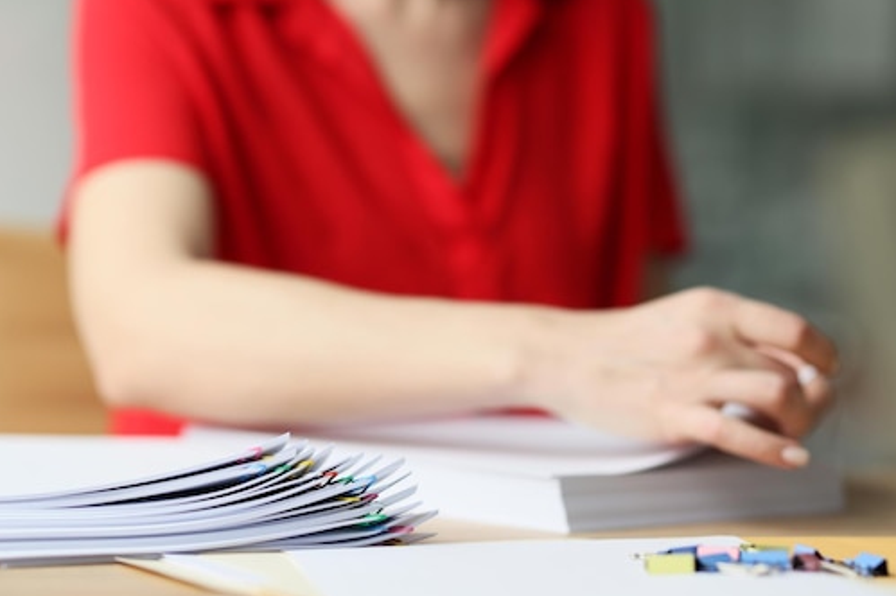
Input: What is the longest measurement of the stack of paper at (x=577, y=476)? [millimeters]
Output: roughly 330 millimeters
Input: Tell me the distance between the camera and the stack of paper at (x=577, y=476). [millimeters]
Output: roughly 1100 millimeters
